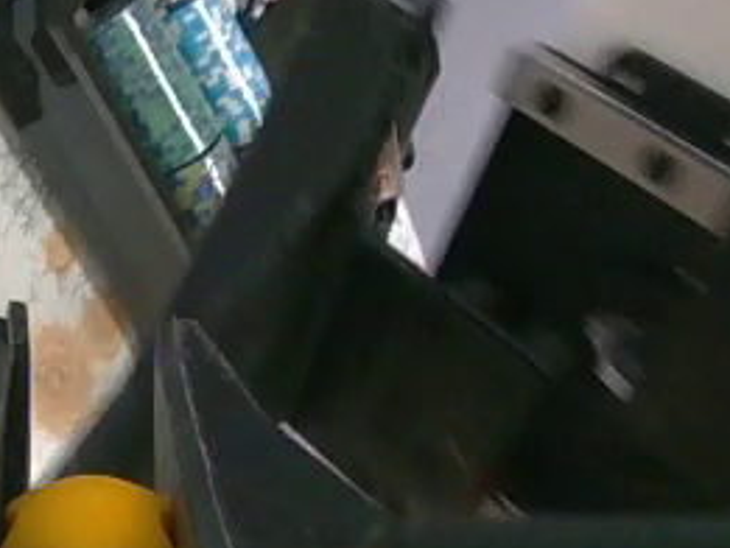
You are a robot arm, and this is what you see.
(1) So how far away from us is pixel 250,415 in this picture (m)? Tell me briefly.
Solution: The distance between the lens and pixel 250,415 is 0.106 meters.
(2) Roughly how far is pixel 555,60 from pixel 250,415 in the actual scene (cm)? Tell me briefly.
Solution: A straight line from pixel 555,60 to pixel 250,415 would be 11.7 centimeters long.
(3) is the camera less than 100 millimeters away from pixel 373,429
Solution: nope
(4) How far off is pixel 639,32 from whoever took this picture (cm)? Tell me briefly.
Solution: Looking through the camera, pixel 639,32 is about 20.4 centimeters away.
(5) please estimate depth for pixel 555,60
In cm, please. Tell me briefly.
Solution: The distance from the camera to pixel 555,60 is 20.5 centimeters.
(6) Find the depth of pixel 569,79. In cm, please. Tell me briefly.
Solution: Along the camera's viewing axis, pixel 569,79 is 20.2 centimeters out.
